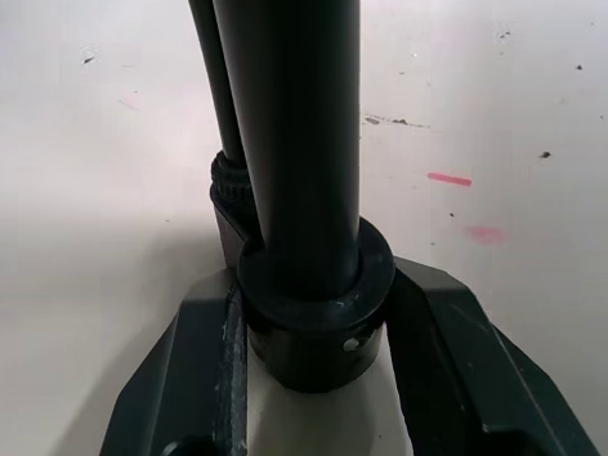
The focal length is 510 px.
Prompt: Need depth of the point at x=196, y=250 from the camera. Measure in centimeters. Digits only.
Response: 11.4

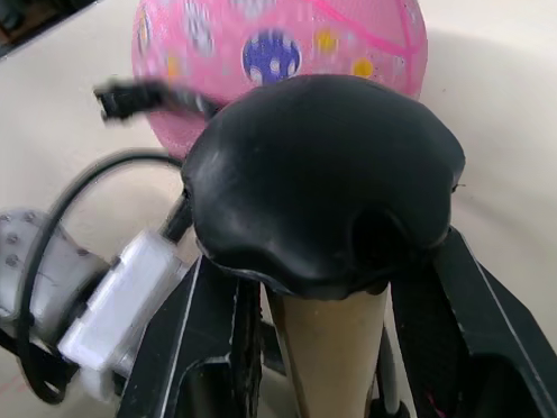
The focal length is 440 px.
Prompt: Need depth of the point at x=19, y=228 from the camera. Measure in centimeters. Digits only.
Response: 21.6

